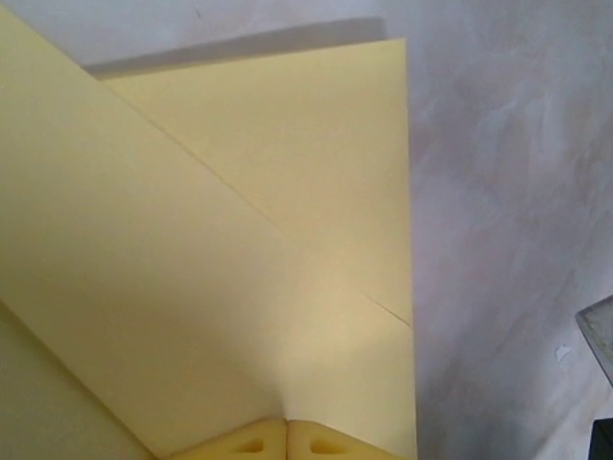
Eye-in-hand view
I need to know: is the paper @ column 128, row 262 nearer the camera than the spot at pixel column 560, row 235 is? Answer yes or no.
yes

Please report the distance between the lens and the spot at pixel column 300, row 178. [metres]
0.089

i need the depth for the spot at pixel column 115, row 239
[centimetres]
6.7

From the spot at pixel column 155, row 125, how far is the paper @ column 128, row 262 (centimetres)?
1.8

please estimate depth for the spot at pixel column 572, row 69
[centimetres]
16.4

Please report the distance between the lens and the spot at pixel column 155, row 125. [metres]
0.069

